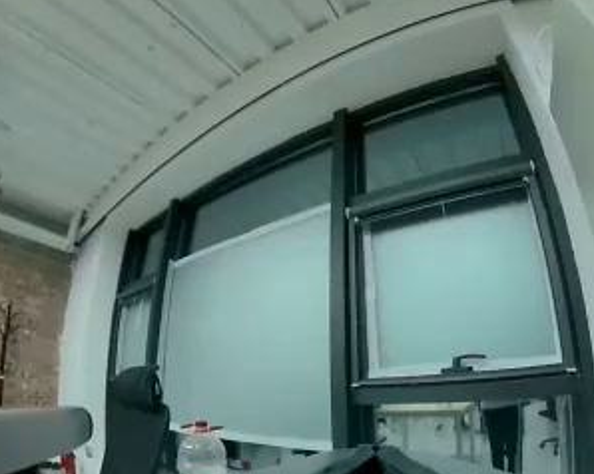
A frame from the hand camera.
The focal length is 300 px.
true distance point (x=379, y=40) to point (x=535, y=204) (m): 1.1
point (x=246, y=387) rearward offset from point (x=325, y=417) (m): 0.4
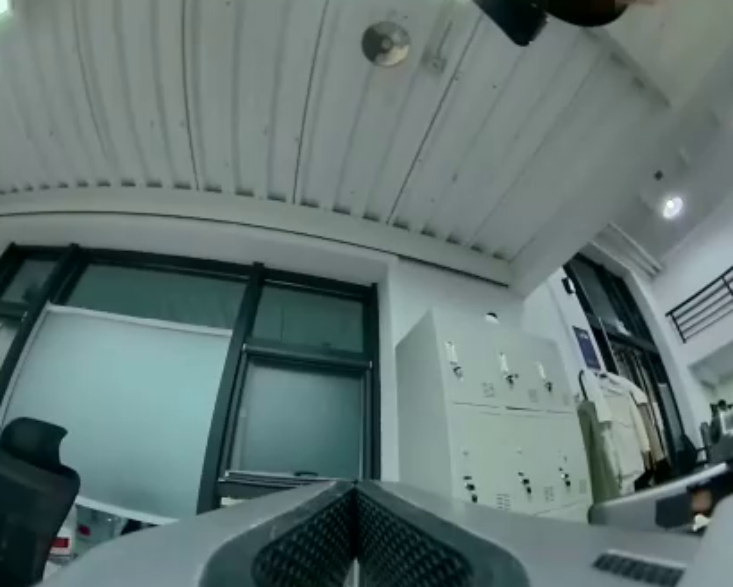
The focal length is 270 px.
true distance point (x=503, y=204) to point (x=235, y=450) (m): 2.5
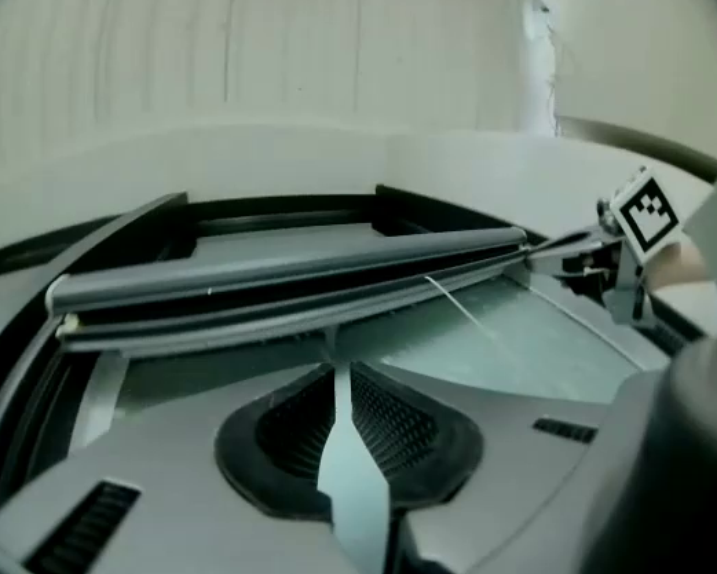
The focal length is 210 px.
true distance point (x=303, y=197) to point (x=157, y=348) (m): 0.8
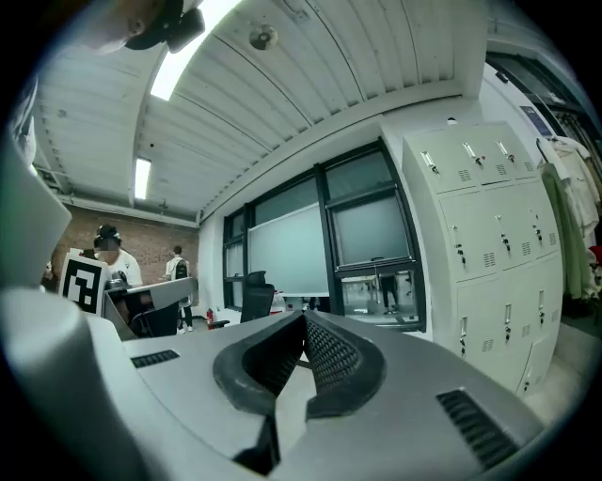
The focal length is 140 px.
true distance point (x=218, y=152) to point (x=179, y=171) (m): 0.9
